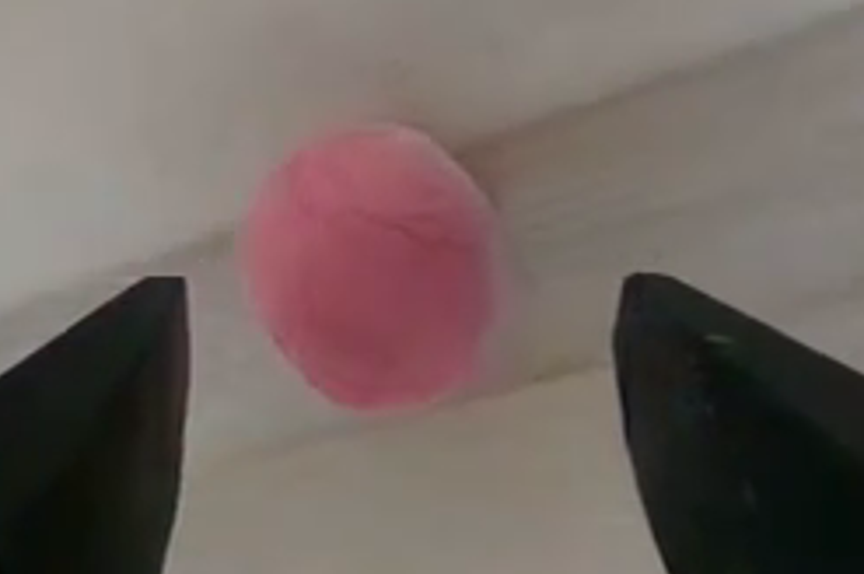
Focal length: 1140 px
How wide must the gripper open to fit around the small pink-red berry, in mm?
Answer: Around 29 mm
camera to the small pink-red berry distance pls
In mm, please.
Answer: Around 126 mm
